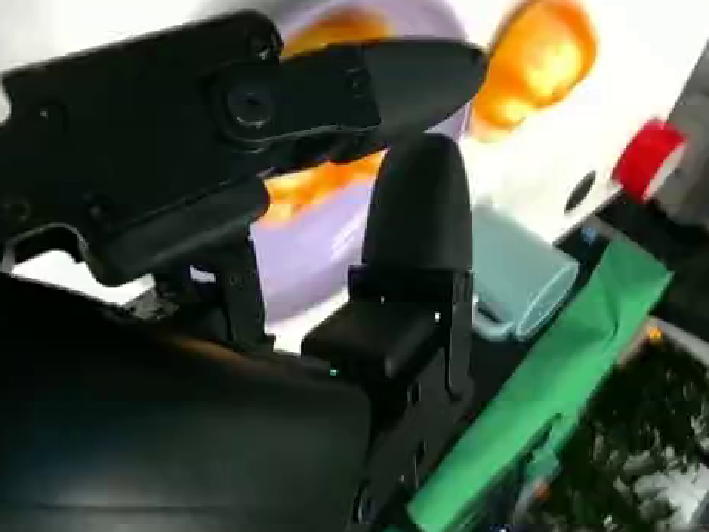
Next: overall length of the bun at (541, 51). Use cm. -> 10.2
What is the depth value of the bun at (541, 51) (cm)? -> 36.7
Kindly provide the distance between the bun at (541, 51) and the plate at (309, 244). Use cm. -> 18.4
